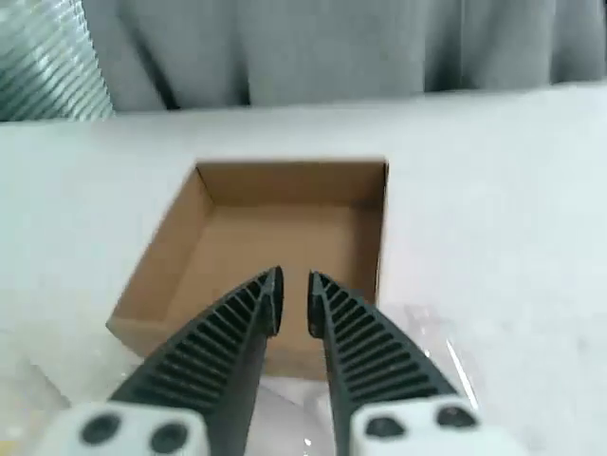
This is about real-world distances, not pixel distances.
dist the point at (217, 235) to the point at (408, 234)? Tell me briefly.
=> Around 172 millimetres, point to point.
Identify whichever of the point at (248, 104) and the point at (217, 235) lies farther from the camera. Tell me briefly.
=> The point at (248, 104), I'd say.
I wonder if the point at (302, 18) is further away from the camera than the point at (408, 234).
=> yep
